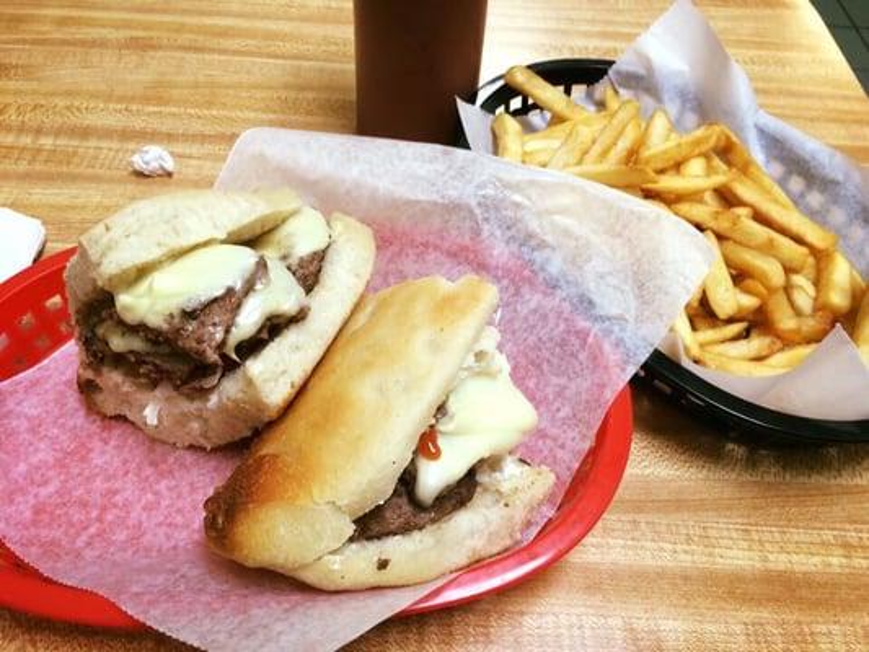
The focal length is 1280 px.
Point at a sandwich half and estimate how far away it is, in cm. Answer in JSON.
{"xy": [388, 450], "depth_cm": 40.6}
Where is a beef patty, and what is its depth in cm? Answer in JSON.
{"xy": [411, 511], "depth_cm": 41.8}
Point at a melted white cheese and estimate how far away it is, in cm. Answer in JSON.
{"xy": [475, 419], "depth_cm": 43.3}
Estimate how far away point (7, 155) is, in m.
0.600
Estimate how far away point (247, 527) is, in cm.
40.2
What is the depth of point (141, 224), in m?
0.436
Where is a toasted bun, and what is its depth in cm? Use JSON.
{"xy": [256, 372], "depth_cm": 43.4}
